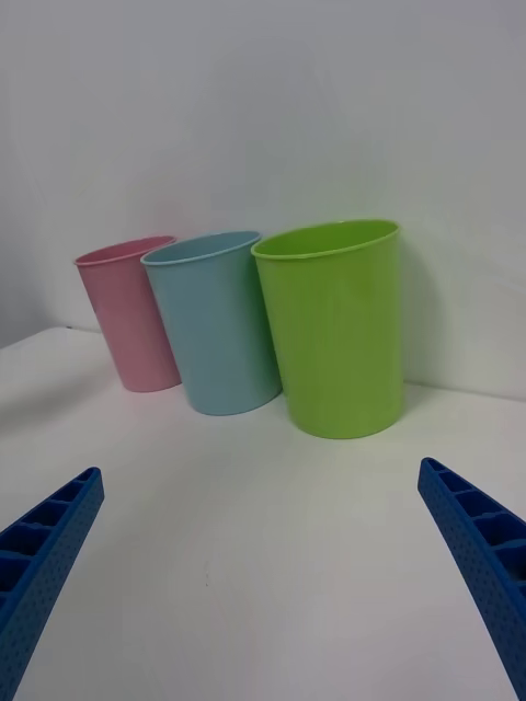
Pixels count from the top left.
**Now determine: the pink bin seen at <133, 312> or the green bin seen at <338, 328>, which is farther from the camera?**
The pink bin.

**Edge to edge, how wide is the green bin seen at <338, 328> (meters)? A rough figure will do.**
0.14 m.

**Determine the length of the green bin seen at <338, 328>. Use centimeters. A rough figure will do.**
27 cm.

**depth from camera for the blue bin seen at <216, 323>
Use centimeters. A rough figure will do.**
54 cm.

